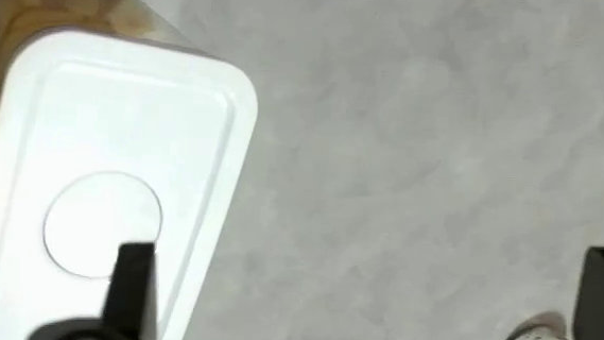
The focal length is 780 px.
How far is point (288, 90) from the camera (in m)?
0.52
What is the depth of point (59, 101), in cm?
29.8
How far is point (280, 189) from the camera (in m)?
0.56
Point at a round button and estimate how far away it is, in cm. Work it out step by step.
Position in the image: (106, 208)
Edge pixels: (52, 258), (146, 186)
Size in the image = sqrt((146 - 52)**2 + (258 - 186)**2) = 118 px
Real size ~ 5.0 cm
Depth = focal length * real size / size in the image = 780 * 5.0 / 118 = 33.1 cm
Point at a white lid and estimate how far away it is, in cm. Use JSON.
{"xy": [125, 115], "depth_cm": 31.0}
